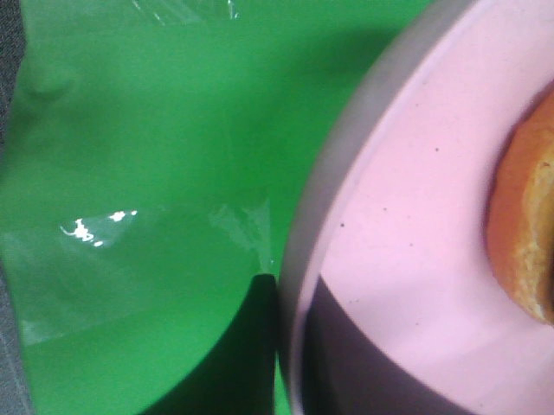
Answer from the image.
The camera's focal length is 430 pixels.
1. Given 0.4 metres, is the surface at (235, 28) nearer the camera than that?
yes
2. Given 0.5 metres, is the surface at (133, 309) nearer the camera than that?
yes
3. Given 0.3 metres, is the surface at (52, 398) nearer the camera than that?
yes
4. Given 0.3 metres, is the surface at (41, 250) nearer the camera than that?
yes
5. Given 0.3 metres, is the surface at (17, 234) nearer the camera than that?
yes
6. Given 0.5 metres, is the surface at (207, 191) nearer the camera than that?
yes
